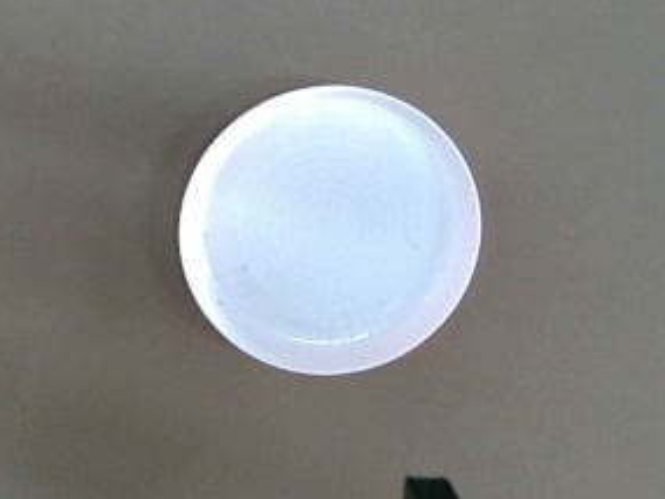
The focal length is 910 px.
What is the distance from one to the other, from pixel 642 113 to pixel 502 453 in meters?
0.242

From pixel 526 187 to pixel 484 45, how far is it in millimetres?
94

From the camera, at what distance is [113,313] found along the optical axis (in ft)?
1.892

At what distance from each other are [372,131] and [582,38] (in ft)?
0.456

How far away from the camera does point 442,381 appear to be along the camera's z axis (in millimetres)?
621

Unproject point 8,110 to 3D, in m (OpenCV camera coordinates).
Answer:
(-0.198, -0.085, 0.528)

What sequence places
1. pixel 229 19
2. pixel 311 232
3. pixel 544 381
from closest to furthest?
pixel 229 19 → pixel 311 232 → pixel 544 381

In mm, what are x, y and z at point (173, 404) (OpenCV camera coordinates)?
(-106, 102, 601)

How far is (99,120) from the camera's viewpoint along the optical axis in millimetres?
537

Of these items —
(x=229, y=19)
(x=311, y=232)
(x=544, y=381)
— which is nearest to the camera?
(x=229, y=19)

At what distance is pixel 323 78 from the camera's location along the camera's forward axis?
0.549 metres

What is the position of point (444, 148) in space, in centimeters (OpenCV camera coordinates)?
(6.6, -6.2, 55.5)

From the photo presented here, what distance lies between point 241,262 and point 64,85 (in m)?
0.156

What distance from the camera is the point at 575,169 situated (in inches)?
23.11

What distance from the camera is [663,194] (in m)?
0.600

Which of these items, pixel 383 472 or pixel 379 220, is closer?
pixel 379 220

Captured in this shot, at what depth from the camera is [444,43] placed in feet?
1.810

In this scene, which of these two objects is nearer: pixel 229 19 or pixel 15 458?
pixel 229 19

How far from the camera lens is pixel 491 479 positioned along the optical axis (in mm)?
647

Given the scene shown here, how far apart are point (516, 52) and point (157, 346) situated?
292mm

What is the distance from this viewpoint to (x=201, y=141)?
550 mm

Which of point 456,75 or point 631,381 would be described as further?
point 631,381

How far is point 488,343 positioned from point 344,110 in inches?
7.33
